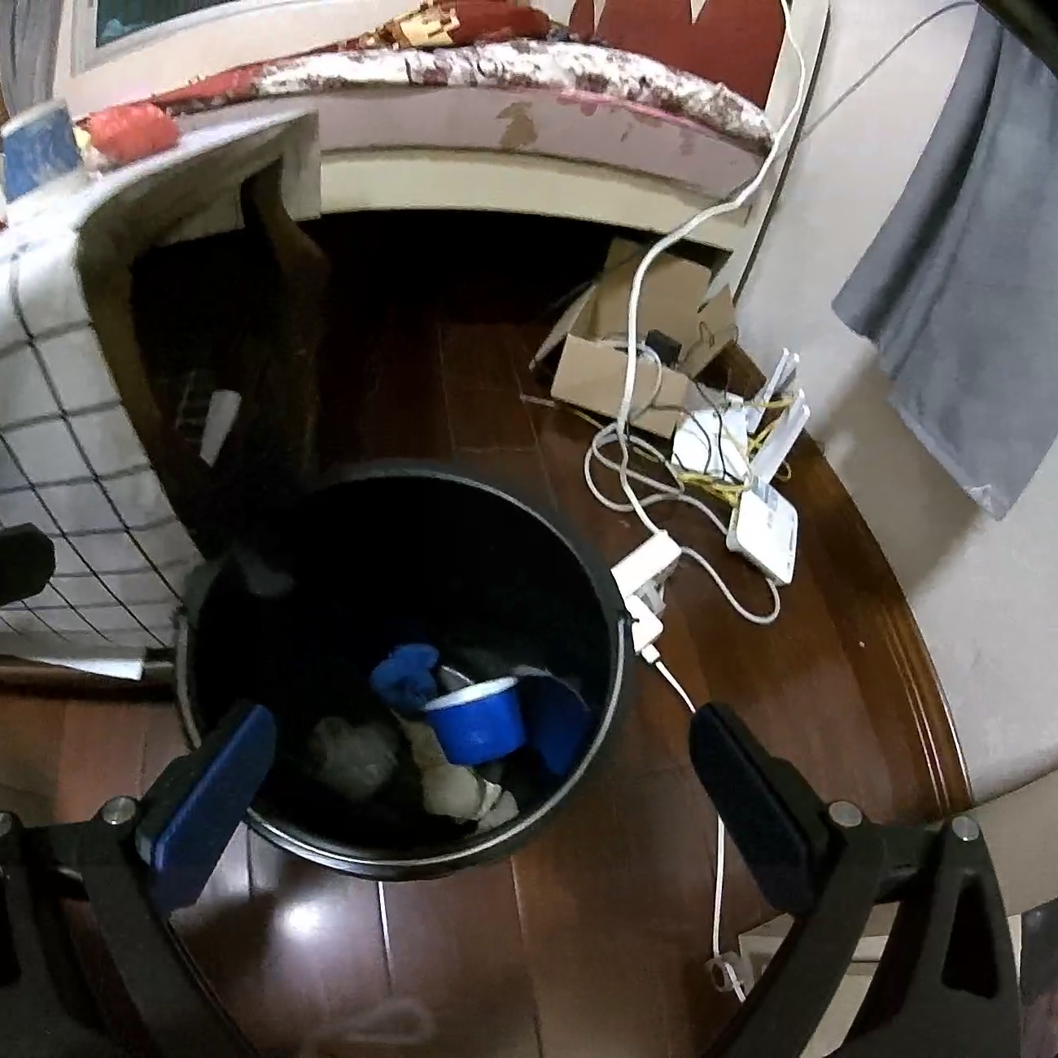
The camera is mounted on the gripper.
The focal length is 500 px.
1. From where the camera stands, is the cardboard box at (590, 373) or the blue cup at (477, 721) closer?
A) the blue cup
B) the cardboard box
A) the blue cup
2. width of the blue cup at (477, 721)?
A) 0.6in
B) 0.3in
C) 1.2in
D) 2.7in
D) 2.7in
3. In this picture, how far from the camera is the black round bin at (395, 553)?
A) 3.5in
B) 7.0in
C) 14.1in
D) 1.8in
C) 14.1in
